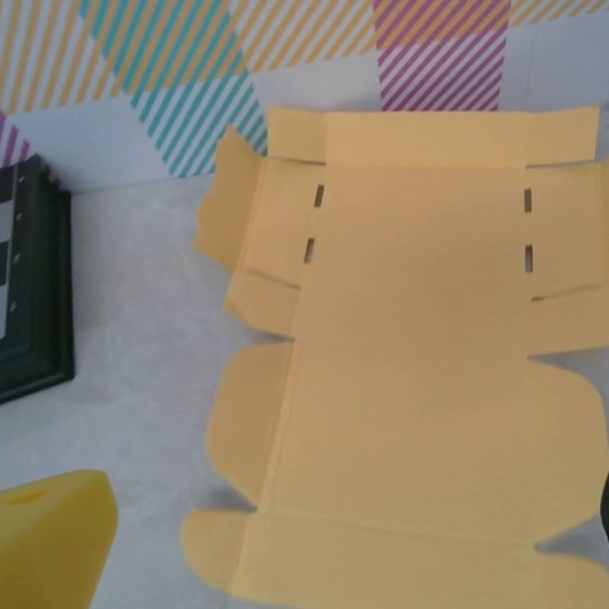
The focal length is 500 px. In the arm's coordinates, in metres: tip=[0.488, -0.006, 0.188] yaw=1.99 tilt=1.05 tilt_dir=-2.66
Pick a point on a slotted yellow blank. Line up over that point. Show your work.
Slotted yellow blank: at (423, 381)
Where the gripper would land: (399, 580)
Offset right in the image ≈ 0.019 m
Offset up in the image ≈ 0.101 m
Image right, in the arm's axes = (cos(yaw), sin(yaw)) = (cos(1.99), sin(1.99)) = (-0.407, 0.913)
Image up, in the arm's axes = (-sin(yaw), cos(yaw)) = (-0.913, -0.407)
Move = offset right * image right + offset up * image up = 0.019 * (-0.407, 0.913) + 0.101 * (-0.913, -0.407) = (-0.100, -0.024) m
Target = tip + move = (0.488, -0.006) + (-0.100, -0.024) = (0.388, -0.030) m
Distance to move = sqrt((-0.100)^2 + (-0.024)^2) = 0.103 m
Lined up to begin with (within 0.02 m)? 0.103 >= 0.02, so no
